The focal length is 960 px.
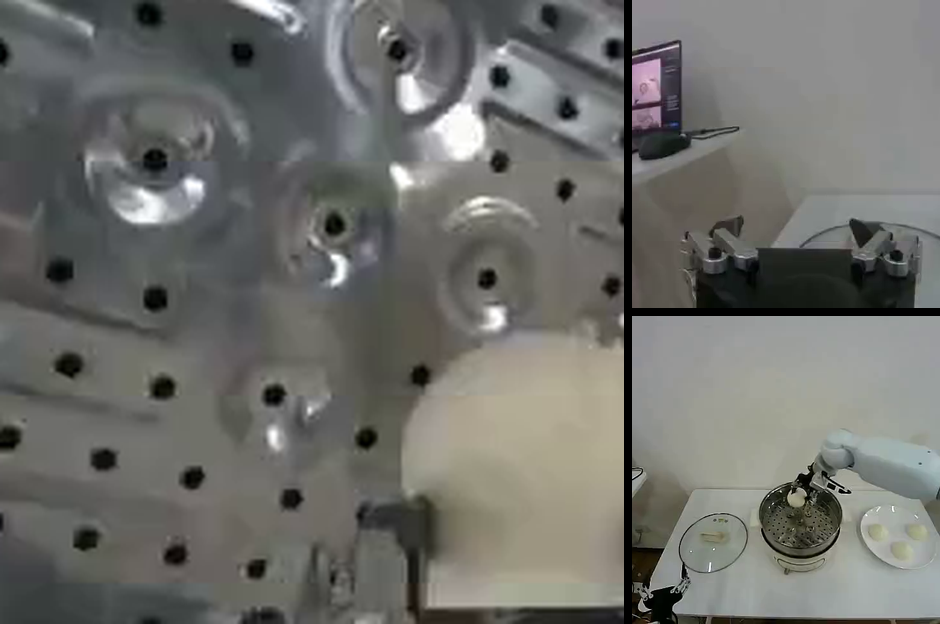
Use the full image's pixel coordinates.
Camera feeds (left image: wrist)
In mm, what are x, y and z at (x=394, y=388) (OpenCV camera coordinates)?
(25, 22, 280)

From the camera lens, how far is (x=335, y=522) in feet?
0.93

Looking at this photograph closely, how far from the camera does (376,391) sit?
0.916 ft

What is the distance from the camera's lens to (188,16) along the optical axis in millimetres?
251

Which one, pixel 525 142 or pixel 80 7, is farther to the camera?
pixel 525 142

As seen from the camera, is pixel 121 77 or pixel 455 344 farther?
pixel 455 344

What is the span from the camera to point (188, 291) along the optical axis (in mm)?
265

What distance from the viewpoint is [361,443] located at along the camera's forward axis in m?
0.28

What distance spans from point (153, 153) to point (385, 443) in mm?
103

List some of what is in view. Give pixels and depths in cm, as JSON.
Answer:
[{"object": "perforated tray", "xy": [147, 183], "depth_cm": 25.7}]

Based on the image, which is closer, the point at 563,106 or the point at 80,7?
the point at 80,7

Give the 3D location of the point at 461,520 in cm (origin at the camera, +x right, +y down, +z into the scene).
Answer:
(2.9, 4.0, 18.3)

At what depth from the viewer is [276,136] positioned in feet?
0.86

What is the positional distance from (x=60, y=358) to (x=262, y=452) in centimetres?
5.9

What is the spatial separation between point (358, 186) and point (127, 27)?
0.234 feet

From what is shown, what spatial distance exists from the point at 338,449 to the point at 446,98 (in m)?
0.10

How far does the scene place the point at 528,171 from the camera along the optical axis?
28.2 centimetres

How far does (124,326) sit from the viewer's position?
0.865 ft
